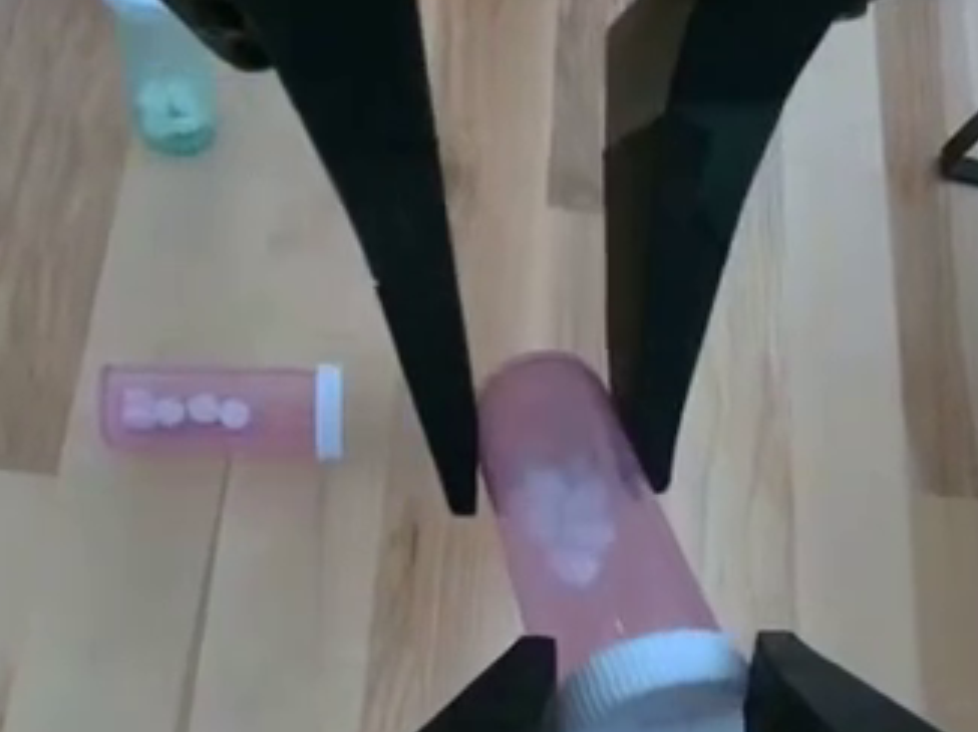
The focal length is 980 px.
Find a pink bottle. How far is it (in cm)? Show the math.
Position in the image: (612, 597)
Opposite edges: (519, 596), (682, 554)
Size in the image = √((682 − 519)² + (596 − 554)²) = 168 px
Actual size ≈ 2.1 cm
Depth = focal length × actual size / size in the image = 980 × 2.1 / 168 = 12.2 cm
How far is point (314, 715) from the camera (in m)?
0.261
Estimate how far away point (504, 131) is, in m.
0.331
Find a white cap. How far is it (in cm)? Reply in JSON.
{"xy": [651, 700], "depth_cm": 10.4}
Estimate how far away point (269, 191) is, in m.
0.302
